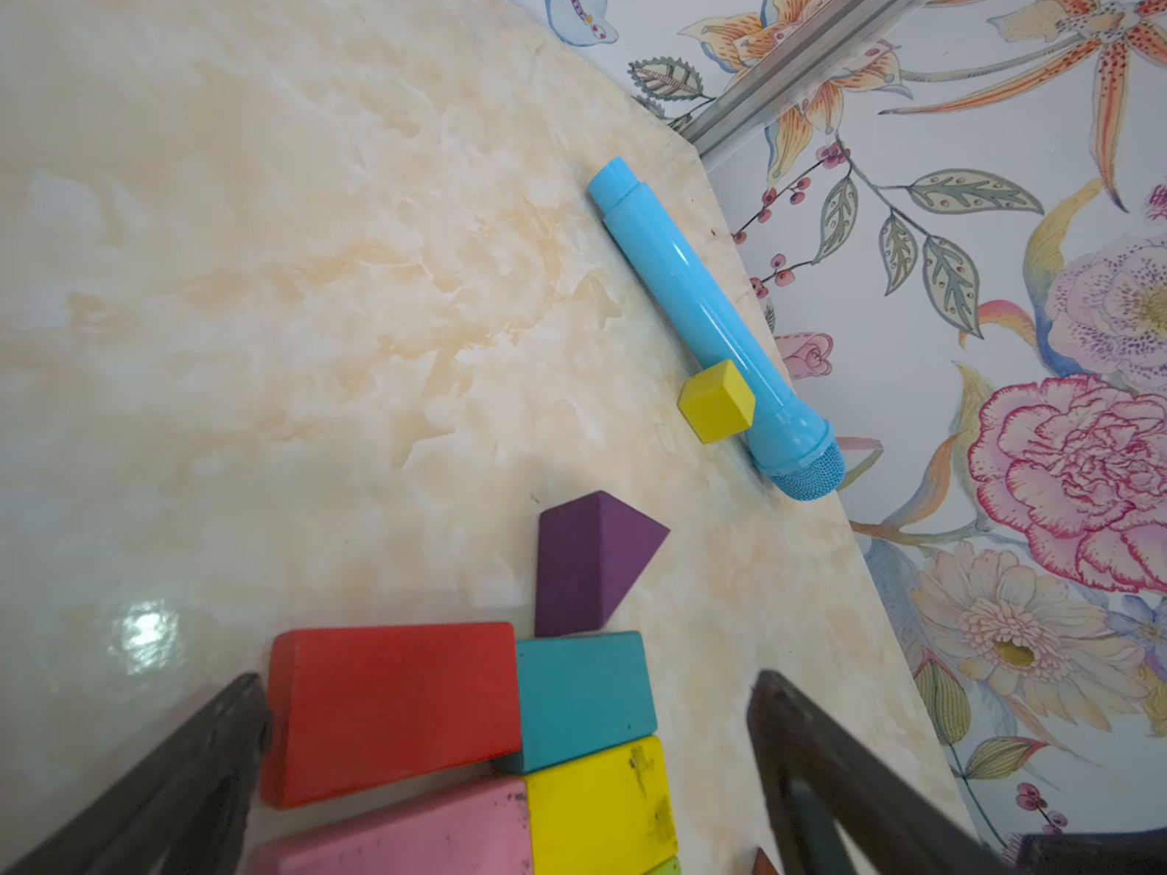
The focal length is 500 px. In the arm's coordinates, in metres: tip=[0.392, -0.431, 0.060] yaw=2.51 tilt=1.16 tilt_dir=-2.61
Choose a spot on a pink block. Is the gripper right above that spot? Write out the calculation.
Pink block: at (462, 830)
Going straight down, the gripper lands at: (427, 706)
Gap right in the picture ≈ 0.012 m
Gap up in the picture ≈ -0.022 m
Picture right, in the arm's axes = (cos(yaw), sin(yaw)) = (cos(2.51), sin(2.51)) = (-0.807, 0.590)
Picture up, in the arm's axes = (-sin(yaw), cos(yaw)) = (-0.590, -0.807)
Move = gap right × picture right + gap up × picture up = 0.012 × (-0.807, 0.590) + (-0.022) × (-0.590, -0.807) = (0.003, 0.025) m
New position = tip + move = (0.392, -0.431) + (0.003, 0.025) = (0.395, -0.406) m
Distance to move = √(0.003² + 0.025²) = 0.025 m
Lined up (within 0.02 m)? 0.025 ≥ 0.02, so no
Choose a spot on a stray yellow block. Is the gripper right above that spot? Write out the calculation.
Stray yellow block: at (600, 803)
Going straight down, the gripper lands at: (427, 706)
Gap right in the picture ≈ 0.060 m
Gap up in the picture ≈ -0.021 m
Picture right, in the arm's axes = (cos(yaw), sin(yaw)) = (cos(2.51), sin(2.51)) = (-0.807, 0.590)
Picture up, in the arm's axes = (-sin(yaw), cos(yaw)) = (-0.590, -0.807)
Move = gap right × picture right + gap up × picture up = 0.060 × (-0.807, 0.590) + (-0.021) × (-0.590, -0.807) = (-0.036, 0.052) m
New position = tip + move = (0.392, -0.431) + (-0.036, 0.052) = (0.356, -0.379) m
Distance to move = √((-0.036)² + 0.052²) = 0.063 m
Lined up (within 0.02 m)? 0.063 ≥ 0.02, so no
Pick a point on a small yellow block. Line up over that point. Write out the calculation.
Small yellow block: at (717, 401)
Going straight down, the gripper lands at: (427, 706)
Gap right in the picture ≈ 0.168 m
Gap up in the picture ≈ 0.143 m
Picture right, in the arm's axes = (cos(yaw), sin(yaw)) = (cos(2.51), sin(2.51)) = (-0.807, 0.590)
Picture up, in the arm's axes = (-sin(yaw), cos(yaw)) = (-0.590, -0.807)
Move = gap right × picture right + gap up × picture up = 0.168 × (-0.807, 0.590) + 0.143 × (-0.590, -0.807) = (-0.220, -0.016) m
New position = tip + move = (0.392, -0.431) + (-0.220, -0.016) = (0.172, -0.447) m
Distance to move = √((-0.220)² + (-0.016)²) = 0.221 m
Lined up already (within 0.02 m)? 0.221 ≥ 0.02, so no
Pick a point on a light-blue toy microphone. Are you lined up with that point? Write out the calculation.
Light-blue toy microphone: at (791, 440)
Going straight down, the gripper lands at: (427, 706)
Gap right in the picture ≈ 0.230 m
Gap up in the picture ≈ 0.136 m
Picture right, in the arm's axes = (cos(yaw), sin(yaw)) = (cos(2.51), sin(2.51)) = (-0.807, 0.590)
Picture up, in the arm's axes = (-sin(yaw), cos(yaw)) = (-0.590, -0.807)
Move = gap right × picture right + gap up × picture up = 0.230 × (-0.807, 0.590) + 0.136 × (-0.590, -0.807) = (-0.266, 0.026) m
New position = tip + move = (0.392, -0.431) + (-0.266, 0.026) = (0.126, -0.405) m
Distance to move = √((-0.266)² + 0.026²) = 0.267 m
Lined up (within 0.02 m)? 0.267 ≥ 0.02, so no
